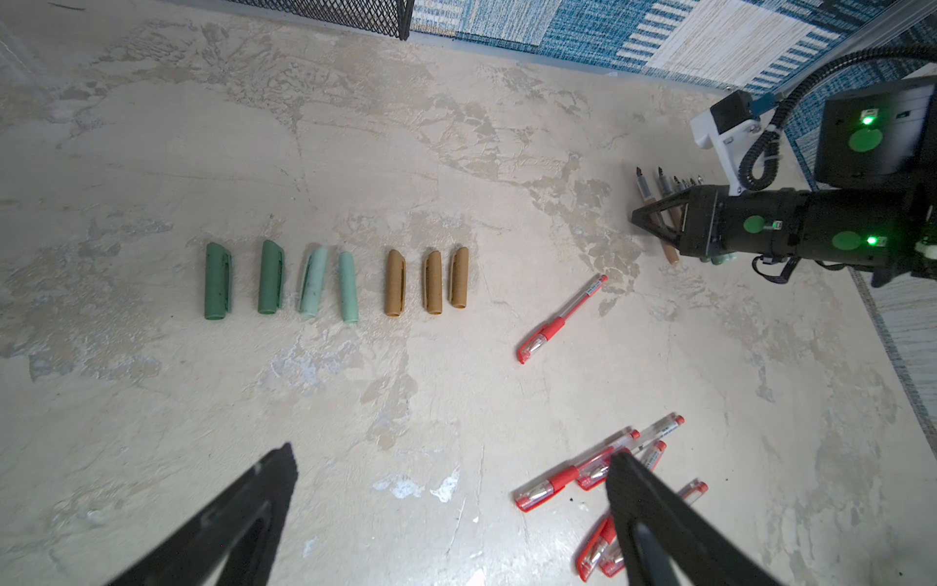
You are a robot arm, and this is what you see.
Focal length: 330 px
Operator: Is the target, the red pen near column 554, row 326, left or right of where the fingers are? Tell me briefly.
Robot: Right, as far as I can tell.
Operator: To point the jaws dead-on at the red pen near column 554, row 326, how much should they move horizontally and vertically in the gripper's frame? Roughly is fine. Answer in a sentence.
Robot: Shift 4 inches to the right and 4 inches down.
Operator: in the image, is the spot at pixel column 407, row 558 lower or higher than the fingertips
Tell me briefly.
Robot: In the image, the spot at pixel column 407, row 558 appears lower than the fingertips.
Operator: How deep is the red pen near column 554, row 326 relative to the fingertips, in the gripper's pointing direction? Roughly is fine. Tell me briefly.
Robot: 9 inches or so.
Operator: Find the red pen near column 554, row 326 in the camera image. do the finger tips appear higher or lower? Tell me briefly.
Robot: In the camera image, the finger tips appear lower than the red pen near column 554, row 326.
